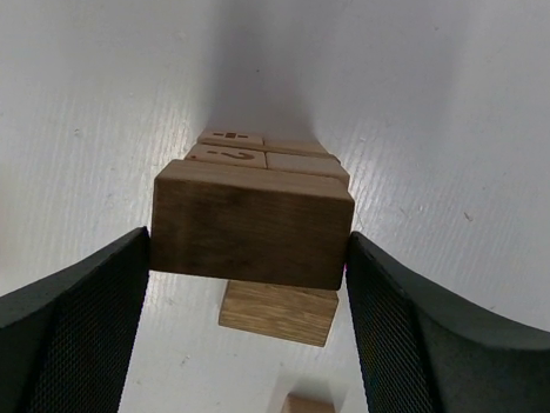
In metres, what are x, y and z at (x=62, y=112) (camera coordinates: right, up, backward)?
(-0.106, 0.047, -0.225)

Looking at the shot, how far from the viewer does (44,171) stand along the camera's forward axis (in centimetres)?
23.3

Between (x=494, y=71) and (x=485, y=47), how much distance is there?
13 mm

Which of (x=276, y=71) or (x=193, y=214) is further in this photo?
(x=276, y=71)

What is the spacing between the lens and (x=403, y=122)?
0.768 feet

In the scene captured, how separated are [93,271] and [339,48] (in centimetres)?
16.6

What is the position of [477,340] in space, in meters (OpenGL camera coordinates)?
(0.028, -0.018, -0.065)

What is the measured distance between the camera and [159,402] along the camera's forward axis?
276 mm

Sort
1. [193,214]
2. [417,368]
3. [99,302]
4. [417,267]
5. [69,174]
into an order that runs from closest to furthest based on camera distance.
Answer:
[417,368]
[99,302]
[193,214]
[69,174]
[417,267]

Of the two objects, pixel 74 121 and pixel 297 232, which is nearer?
pixel 297 232

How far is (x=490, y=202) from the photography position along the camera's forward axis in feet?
0.82

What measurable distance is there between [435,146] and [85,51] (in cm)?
18.2

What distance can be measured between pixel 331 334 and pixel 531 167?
14.1 cm

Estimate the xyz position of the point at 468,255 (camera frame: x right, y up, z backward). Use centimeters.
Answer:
(10.7, -2.7, -25.7)

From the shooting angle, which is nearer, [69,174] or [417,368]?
[417,368]

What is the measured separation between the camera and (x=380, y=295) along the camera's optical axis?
4.09 inches

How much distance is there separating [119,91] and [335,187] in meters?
0.13

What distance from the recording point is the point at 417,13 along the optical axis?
21.9 cm

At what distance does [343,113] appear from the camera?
0.23m

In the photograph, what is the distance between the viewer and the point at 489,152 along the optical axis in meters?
0.24

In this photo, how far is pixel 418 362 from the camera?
0.255ft

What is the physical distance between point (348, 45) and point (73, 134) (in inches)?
5.70

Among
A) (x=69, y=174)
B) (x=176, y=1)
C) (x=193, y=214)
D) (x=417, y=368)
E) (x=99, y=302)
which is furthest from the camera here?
(x=69, y=174)
